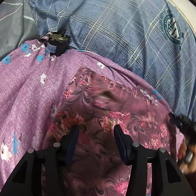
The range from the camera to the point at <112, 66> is 22 centimeters.
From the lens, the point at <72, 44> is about 21 centimeters away.
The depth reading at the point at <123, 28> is 18 centimeters.
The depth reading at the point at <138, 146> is 7 centimeters.
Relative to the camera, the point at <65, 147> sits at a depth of 6 centimeters.
